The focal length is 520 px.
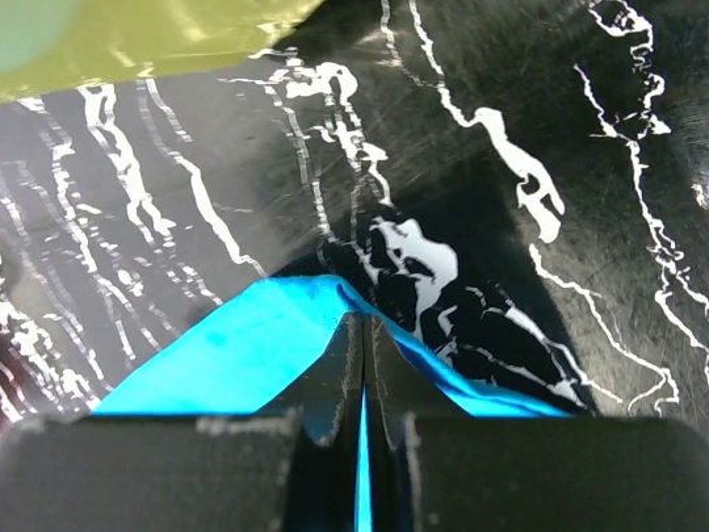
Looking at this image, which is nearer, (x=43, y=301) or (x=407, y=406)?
(x=407, y=406)

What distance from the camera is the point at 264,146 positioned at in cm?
22.6

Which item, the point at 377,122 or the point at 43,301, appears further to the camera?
the point at 43,301

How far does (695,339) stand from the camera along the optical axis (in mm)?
166

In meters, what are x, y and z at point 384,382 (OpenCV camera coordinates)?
(0.005, 0.021, 0.092)

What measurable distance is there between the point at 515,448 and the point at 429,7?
171mm

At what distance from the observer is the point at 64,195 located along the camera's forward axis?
31.2cm

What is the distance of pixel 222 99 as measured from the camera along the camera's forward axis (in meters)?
0.23

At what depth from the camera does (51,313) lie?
0.37 m

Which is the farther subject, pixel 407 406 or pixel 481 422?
pixel 407 406

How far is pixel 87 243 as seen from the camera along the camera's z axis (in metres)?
0.32

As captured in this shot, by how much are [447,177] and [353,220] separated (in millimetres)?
46

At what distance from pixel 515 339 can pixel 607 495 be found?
175 mm

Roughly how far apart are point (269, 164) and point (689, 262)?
6.52 inches

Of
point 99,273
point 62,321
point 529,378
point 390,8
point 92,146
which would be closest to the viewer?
point 390,8

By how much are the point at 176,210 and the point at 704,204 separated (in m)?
0.23

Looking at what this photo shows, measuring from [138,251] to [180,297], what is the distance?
37mm

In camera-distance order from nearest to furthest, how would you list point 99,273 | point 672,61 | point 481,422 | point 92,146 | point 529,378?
point 481,422
point 672,61
point 529,378
point 92,146
point 99,273

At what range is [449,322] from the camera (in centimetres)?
21.1

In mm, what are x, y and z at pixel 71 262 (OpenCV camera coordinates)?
(-182, -3, 334)

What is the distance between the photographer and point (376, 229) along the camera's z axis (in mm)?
213

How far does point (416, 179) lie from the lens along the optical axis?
0.642 ft

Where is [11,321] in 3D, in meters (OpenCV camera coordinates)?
(-0.268, 0.043, 0.405)
